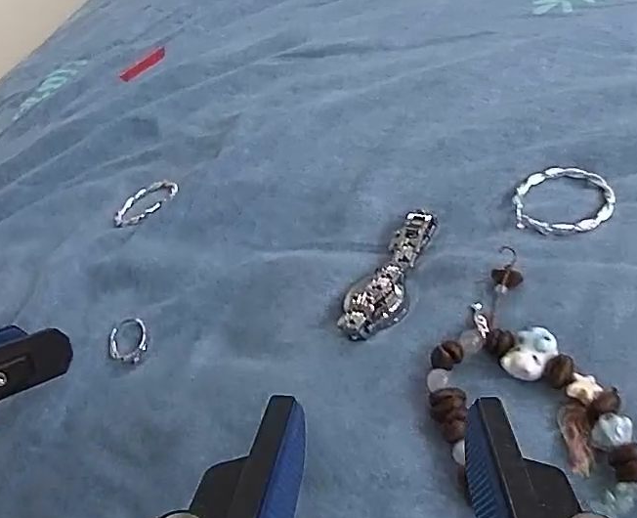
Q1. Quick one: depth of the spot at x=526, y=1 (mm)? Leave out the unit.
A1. 342

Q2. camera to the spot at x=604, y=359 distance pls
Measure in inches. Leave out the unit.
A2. 6

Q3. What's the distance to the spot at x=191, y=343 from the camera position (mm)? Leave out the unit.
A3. 238

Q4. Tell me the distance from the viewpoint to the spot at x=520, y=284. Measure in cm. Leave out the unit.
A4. 19

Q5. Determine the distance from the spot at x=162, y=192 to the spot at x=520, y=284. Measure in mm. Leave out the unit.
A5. 205

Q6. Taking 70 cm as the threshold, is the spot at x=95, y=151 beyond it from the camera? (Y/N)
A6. N

